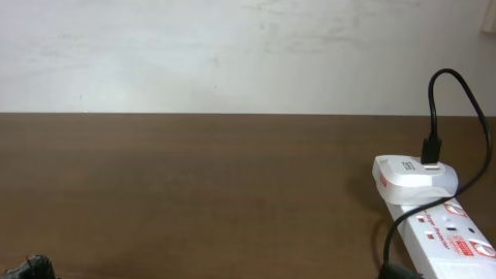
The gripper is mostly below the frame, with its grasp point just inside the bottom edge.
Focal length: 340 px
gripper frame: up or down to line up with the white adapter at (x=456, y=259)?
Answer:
Down.
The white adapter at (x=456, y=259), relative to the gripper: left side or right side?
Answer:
Right.
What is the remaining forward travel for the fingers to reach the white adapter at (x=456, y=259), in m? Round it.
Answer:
0.14 metres.
